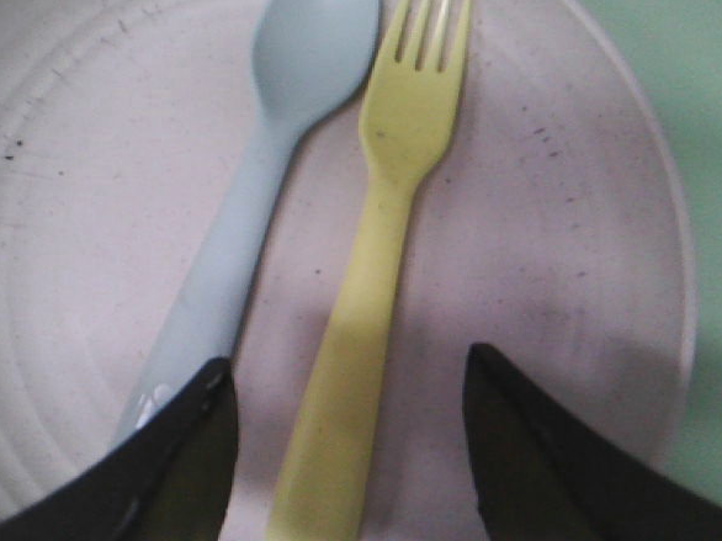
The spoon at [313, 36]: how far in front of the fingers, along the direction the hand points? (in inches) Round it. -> 3 inches.
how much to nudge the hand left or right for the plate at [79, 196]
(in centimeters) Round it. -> 8 centimeters to the left.
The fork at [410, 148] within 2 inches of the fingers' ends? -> No.
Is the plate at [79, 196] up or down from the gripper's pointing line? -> Up.
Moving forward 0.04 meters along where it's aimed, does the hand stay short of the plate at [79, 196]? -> Yes.
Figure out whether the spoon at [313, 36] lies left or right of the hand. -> Left.
